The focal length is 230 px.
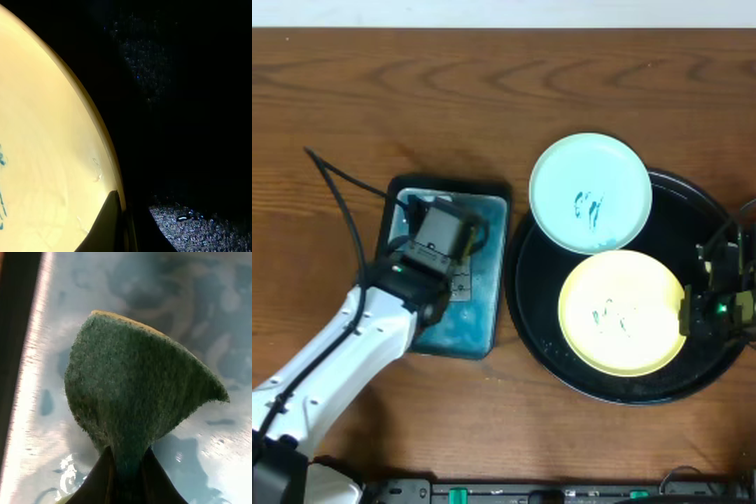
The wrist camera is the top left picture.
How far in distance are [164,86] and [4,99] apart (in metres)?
0.079

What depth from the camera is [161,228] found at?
0.351ft

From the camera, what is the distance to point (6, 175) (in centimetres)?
12.5

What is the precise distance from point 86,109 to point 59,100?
1.5 cm

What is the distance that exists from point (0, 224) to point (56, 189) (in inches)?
2.04

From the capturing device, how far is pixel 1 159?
122 mm

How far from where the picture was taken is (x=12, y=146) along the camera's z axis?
0.386 ft

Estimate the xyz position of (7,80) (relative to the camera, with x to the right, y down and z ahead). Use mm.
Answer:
(-58, -22, 108)

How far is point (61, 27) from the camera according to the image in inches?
3.71

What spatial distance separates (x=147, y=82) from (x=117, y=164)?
38mm

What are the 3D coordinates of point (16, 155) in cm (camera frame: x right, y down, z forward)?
(-5.8, 1.6, 11.9)

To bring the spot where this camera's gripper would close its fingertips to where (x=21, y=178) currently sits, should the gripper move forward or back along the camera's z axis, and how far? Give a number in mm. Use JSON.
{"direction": "forward", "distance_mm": 27}

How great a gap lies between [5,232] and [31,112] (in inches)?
3.16

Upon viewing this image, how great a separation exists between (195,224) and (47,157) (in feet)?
0.251

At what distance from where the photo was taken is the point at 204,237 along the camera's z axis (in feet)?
0.336

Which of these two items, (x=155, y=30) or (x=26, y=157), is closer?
(x=155, y=30)

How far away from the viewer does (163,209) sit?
104mm

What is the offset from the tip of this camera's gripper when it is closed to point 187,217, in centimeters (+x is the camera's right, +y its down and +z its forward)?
(3.1, 0.6, 0.8)

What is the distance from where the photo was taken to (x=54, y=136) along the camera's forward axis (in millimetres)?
110

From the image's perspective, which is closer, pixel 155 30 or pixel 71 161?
pixel 155 30

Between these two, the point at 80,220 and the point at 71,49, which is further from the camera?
the point at 80,220

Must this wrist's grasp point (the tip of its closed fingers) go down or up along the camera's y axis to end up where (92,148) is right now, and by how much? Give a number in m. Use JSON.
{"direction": "up", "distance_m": 0.024}

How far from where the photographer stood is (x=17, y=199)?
12.7 cm

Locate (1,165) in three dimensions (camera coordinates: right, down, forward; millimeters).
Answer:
(-69, 22, 124)

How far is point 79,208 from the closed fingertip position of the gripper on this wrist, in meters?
0.029
